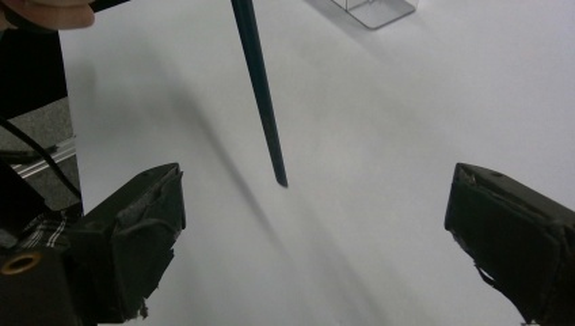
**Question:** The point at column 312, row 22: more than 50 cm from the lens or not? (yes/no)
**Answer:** no

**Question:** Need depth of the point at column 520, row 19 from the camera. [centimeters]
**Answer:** It's about 27.4 cm away.

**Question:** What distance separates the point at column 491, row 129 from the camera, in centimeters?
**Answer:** Its depth is about 21.6 cm.

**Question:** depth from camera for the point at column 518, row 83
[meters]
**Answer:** That's 0.235 m.

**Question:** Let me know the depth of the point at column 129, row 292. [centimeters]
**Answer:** The point at column 129, row 292 sits about 6.6 cm away.

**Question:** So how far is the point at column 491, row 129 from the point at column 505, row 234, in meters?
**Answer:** Close to 0.182 m.

